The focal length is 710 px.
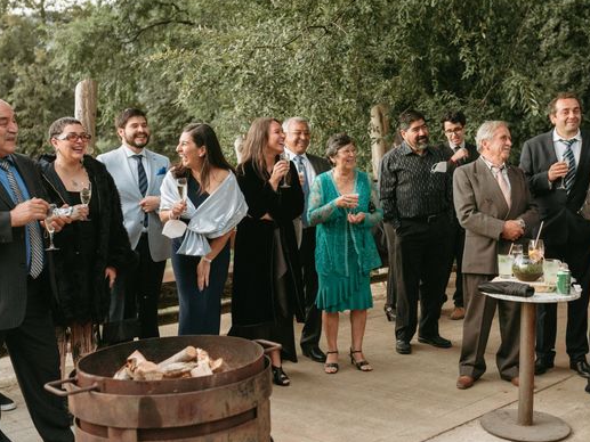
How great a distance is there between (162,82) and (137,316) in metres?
13.7

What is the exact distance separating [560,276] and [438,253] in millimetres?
2028

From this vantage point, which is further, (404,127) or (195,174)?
(404,127)

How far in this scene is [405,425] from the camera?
4.32 metres

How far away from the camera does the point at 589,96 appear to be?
38.8 feet

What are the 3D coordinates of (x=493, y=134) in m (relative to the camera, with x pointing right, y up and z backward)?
(1.36, 0.59, -4.85)

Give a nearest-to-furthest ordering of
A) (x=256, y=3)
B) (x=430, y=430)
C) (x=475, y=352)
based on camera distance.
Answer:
(x=430, y=430)
(x=475, y=352)
(x=256, y=3)

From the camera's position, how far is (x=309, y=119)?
29.7ft

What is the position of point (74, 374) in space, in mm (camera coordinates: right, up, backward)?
(-869, -605, -2847)

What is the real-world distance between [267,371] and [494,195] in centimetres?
270

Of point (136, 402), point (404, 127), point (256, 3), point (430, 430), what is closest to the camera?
point (136, 402)

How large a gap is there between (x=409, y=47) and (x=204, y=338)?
6.87 m

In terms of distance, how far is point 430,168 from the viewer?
5.92m

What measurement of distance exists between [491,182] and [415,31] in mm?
4782

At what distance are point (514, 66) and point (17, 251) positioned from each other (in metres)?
7.18

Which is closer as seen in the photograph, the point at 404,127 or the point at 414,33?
the point at 404,127

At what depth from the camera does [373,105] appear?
30.8 feet

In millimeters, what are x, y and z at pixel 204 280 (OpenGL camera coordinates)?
(-596, -396, -4748)

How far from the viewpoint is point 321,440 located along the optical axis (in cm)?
413

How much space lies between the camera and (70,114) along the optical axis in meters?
23.6

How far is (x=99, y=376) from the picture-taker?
270cm

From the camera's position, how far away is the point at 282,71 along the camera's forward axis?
29.4 feet

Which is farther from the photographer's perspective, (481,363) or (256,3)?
(256,3)
